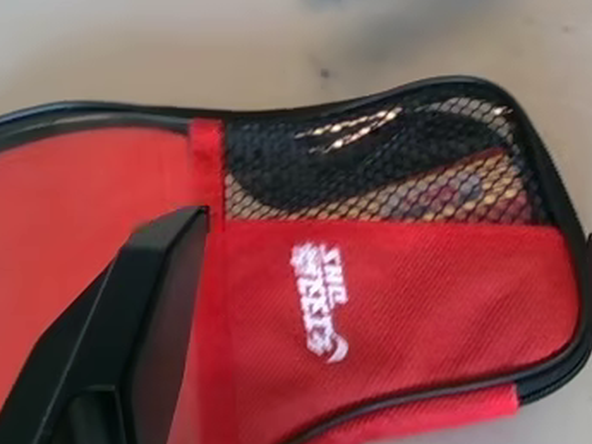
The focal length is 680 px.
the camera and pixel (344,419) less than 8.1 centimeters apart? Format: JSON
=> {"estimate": false}
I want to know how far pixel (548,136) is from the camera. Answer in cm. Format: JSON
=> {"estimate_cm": 27.0}
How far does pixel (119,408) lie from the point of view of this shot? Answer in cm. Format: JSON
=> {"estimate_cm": 8.2}
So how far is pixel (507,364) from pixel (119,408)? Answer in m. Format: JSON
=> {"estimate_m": 0.141}
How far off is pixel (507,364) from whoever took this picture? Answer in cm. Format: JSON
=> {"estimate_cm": 19.5}
